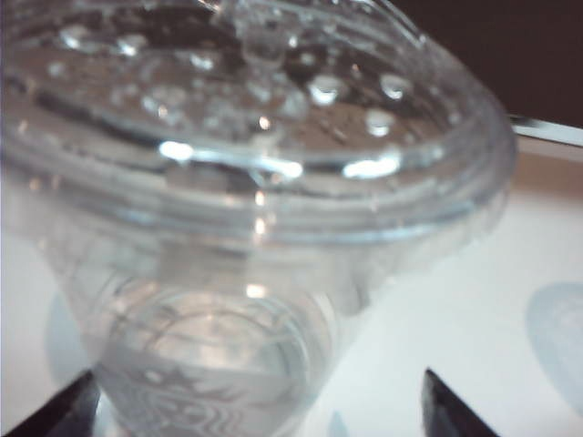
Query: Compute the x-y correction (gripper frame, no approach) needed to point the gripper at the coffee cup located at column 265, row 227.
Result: It's 1.0 centimetres to the left and 3.3 centimetres down in the gripper's frame.
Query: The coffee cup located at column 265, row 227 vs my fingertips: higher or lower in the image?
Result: In the image, the coffee cup located at column 265, row 227 appears higher than the fingertips.
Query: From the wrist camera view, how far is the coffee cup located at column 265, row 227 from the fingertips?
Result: 13.5 centimetres away.
